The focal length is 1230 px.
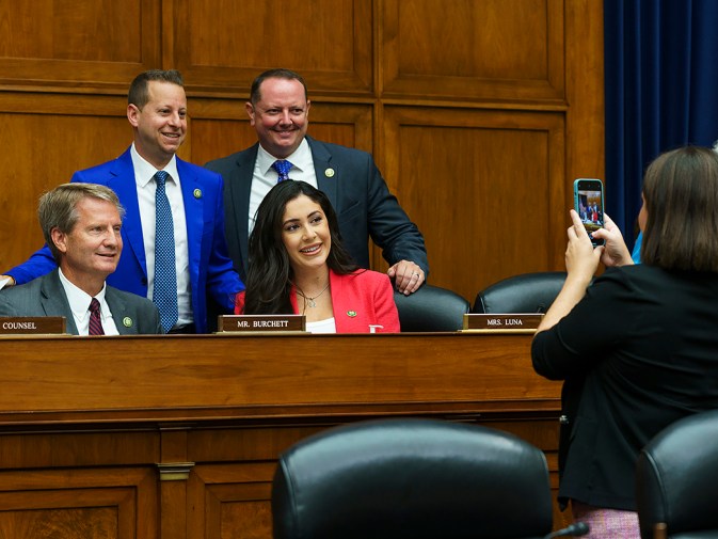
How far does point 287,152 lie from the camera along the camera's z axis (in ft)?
14.2

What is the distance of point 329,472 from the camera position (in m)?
1.74

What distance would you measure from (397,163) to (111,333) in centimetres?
218

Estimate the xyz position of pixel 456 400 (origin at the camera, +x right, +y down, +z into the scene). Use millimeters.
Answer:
(247, 334, 3141)

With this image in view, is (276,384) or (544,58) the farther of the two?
(544,58)

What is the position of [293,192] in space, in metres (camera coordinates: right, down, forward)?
(-0.20, -0.24, 3.80)

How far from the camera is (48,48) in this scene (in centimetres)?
502

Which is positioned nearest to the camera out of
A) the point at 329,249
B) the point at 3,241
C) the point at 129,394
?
the point at 129,394

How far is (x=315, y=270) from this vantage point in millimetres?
3786

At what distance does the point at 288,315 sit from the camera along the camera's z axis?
317 centimetres

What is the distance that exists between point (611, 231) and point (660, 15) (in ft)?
11.5

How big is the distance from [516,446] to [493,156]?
374 cm

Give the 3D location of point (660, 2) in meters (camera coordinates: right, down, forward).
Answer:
(1.46, -1.29, 5.95)

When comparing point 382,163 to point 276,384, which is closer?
point 276,384

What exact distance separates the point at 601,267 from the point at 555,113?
76cm

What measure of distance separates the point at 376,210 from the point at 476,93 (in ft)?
4.09

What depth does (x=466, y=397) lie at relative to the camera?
3154 mm

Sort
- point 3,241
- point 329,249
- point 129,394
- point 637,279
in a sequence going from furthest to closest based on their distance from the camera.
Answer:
point 3,241 → point 329,249 → point 129,394 → point 637,279

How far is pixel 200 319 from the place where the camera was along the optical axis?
13.2 ft

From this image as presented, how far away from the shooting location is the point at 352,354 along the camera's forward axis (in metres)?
3.09

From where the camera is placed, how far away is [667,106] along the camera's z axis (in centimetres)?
593

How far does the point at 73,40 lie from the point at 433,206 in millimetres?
1679

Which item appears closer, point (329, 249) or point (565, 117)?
point (329, 249)
